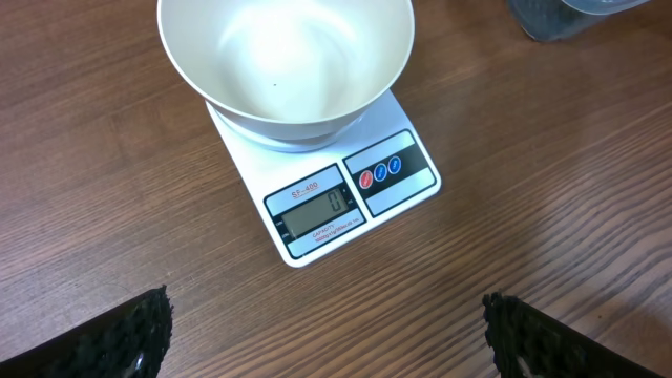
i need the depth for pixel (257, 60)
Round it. The depth is 11 in.
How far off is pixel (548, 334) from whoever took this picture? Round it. Pixel (548, 334) sits about 3 in away.
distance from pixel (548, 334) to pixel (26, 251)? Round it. Approximately 13 in.
